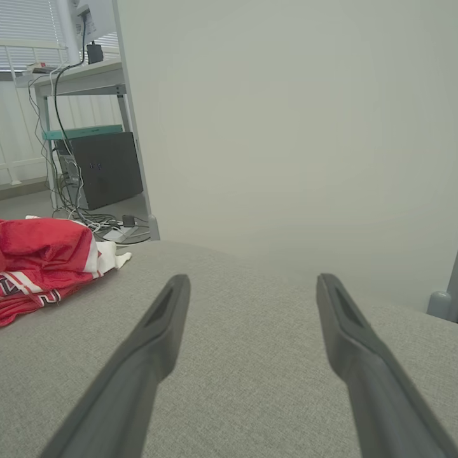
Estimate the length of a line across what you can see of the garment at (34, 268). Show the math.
Actual span ≈ 11.5 cm
Endpoints: (14, 220), (49, 304)
Span in the image = sqrt((49 - 14)^2 + (304 - 220)^2) = 91 px
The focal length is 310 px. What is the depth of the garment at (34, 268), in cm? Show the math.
Distance = focal length * actual span / span in the image = 310 * 11.5 / 91 = 39.2 cm
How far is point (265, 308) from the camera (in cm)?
38.6
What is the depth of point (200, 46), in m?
0.804
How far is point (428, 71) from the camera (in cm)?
53.5
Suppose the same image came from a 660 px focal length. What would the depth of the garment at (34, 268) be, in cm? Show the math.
Distance = focal length * actual span / span in the image = 660 * 11.5 / 91 = 83.4 cm
